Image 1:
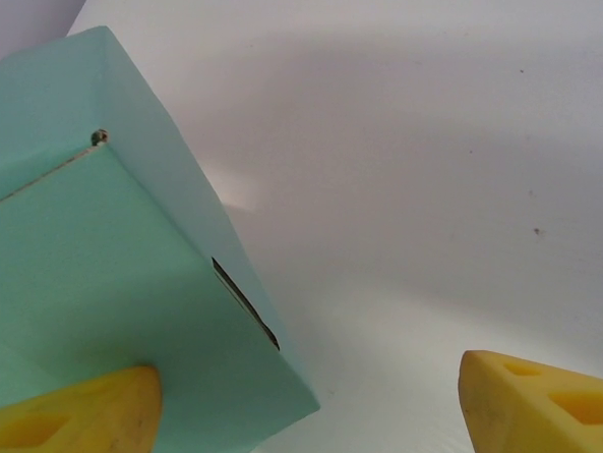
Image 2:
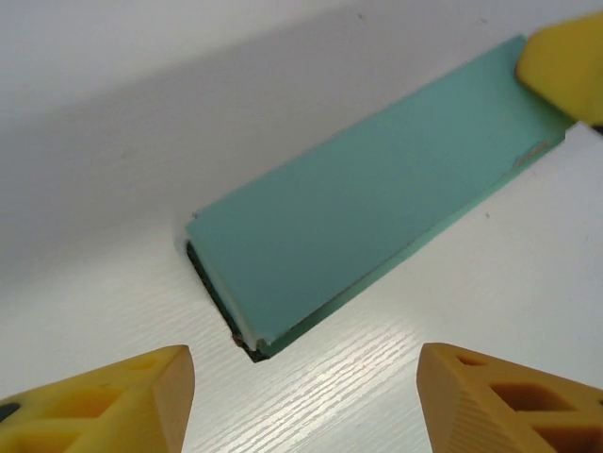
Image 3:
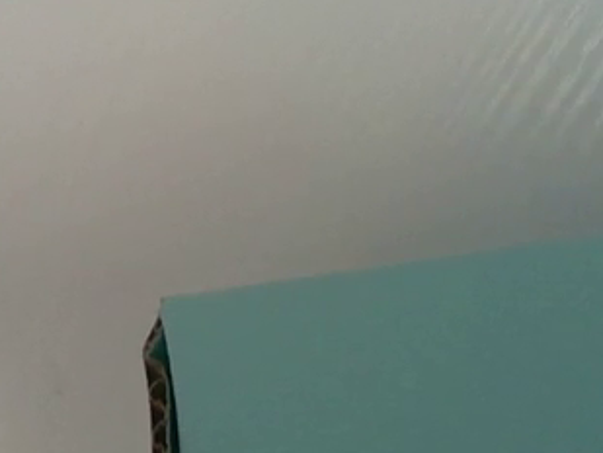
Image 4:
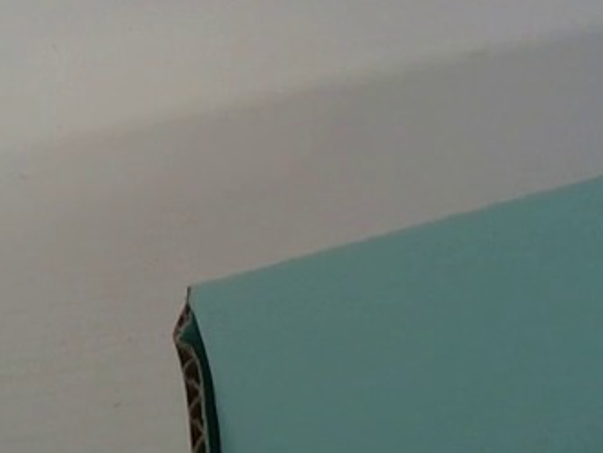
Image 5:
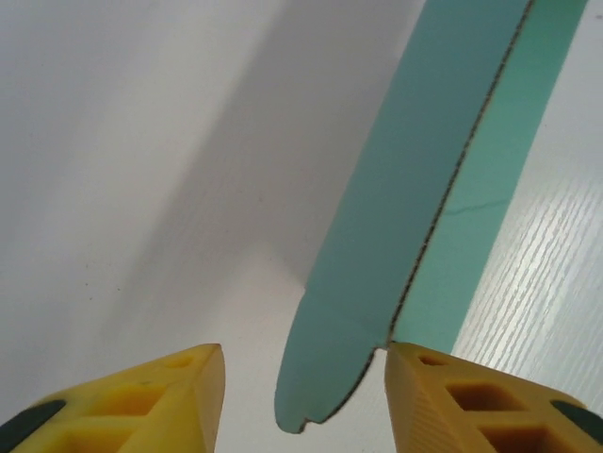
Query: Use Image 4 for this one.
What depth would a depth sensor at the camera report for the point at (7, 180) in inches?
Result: In camera coordinates, the point at (7, 180) has a depth of 6.5 inches.
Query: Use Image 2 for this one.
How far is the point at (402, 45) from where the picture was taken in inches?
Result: The depth at the point at (402, 45) is 9.5 inches.
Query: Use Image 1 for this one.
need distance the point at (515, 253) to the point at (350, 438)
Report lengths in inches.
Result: Between the point at (515, 253) and the point at (350, 438), the distance is 4.8 inches.
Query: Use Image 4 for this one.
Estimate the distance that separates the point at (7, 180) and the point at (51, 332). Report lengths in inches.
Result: Straight-line distance, the point at (7, 180) to the point at (51, 332): 1.6 inches.
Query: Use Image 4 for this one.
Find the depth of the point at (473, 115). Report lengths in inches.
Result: In camera coordinates, the point at (473, 115) has a depth of 7.1 inches.
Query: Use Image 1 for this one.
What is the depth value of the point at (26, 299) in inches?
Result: From the lens, the point at (26, 299) is about 3.0 inches away.
